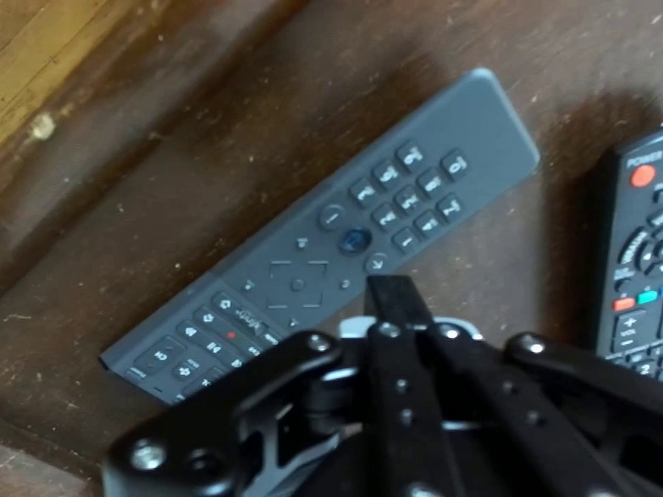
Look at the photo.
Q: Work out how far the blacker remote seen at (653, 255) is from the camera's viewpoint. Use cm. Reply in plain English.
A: From the viewpoint of this photo, the blacker remote seen at (653, 255) is 21.8 centimeters away.
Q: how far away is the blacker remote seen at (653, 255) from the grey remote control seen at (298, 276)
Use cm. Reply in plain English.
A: Between the grey remote control seen at (298, 276) and the blacker remote seen at (653, 255), the distance is 14.8 centimeters.
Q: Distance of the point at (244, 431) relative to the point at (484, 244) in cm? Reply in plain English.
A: A string stretched from the point at (484, 244) to the point at (244, 431) would measure 15.7 centimeters.
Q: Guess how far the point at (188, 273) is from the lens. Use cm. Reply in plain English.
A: Seen from the camera, the point at (188, 273) lies at a depth of 19.3 centimeters.
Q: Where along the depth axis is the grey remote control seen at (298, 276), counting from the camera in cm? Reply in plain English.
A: The estimated depth of the grey remote control seen at (298, 276) from the camera is 18.1 centimeters.
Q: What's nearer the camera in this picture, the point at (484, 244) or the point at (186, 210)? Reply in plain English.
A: Comparing how far the point at (484, 244) and the point at (186, 210) are from the camera, the nearer is the point at (186, 210).
